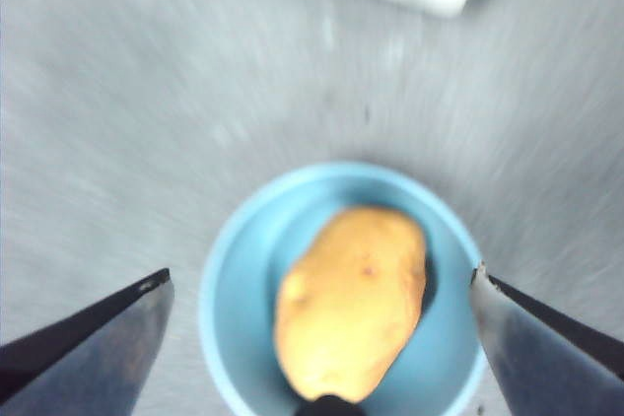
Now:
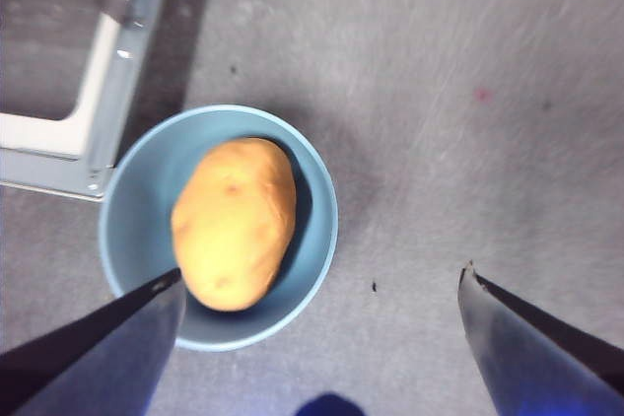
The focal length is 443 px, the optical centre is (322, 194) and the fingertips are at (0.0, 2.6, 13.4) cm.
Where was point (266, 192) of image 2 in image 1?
[405, 286]
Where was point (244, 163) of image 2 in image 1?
[387, 244]
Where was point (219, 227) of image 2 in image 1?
[345, 313]
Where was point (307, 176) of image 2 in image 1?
[440, 267]
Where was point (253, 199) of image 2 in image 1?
[391, 292]
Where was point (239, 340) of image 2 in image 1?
out of view
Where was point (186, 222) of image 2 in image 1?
[306, 296]
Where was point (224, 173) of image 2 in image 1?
[361, 251]
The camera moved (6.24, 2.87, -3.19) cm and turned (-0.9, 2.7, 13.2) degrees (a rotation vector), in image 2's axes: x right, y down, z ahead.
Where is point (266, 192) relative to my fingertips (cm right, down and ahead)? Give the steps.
Same point in image 1: (405, 286)
Lens distortion: small
With the camera's turn undone = (405, 286) rotated by (0.9, -2.7, -13.2) degrees = (401, 259)
Shift in x = 401 - 266 = 135 px
Pixels from centre = 401 - 322 = 79 px
Depth = (focal length * move right - pixels from centre * move ahead) / shift = (443 * 6.24 - 79 * (-3.19)) / 135 = (2764.32 - (-252.01)) / 135 = 3016.33 / 135 = 22.3 cm
Right of the camera = (x - centre x) * depth / focal length = (266 - 322) * 22.3 / 443 = -2.8 cm
Down from the camera = (y - centre y) * depth / focal length = (192 - 194) * 22.3 / 443 = -0.1 cm
From the fingertips = (right, down, depth) - fingertips = (-2.8, -0.1, 22.3) - (0.0, 2.6, 13.4) = (-2.8, -2.7, 8.9) cm
Is that point where the fingertips would close? no
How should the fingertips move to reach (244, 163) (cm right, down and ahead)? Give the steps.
Same point in image 1: (387, 244)
Lens distortion: small
With the camera's turn undone = (387, 244) rotated by (0.9, -2.7, -13.2) degrees = (375, 223)
Shift in x = 375 - 244 = 131 px
Pixels from centre = 375 - 322 = 53 px
Depth = (focal length * move right - pixels from centre * move ahead) / shift = (443 * 6.24 - 53 * (-3.19)) / 131 = (2764.32 - (-169.07)) / 131 = 2933.39 / 131 = 22.4 cm
Right of the camera = (x - centre x) * depth / focal length = (244 - 322) * 22.4 / 443 = -3.9 cm
Down from the camera = (y - centre y) * depth / focal length = (163 - 194) * 22.4 / 443 = -1.6 cm
From the fingertips = (right, down, depth) - fingertips = (-3.9, -1.6, 22.4) - (0.0, 2.6, 13.4) = (-3.9, -4.2, 9.0) cm
Is that point where the fingertips would close? no
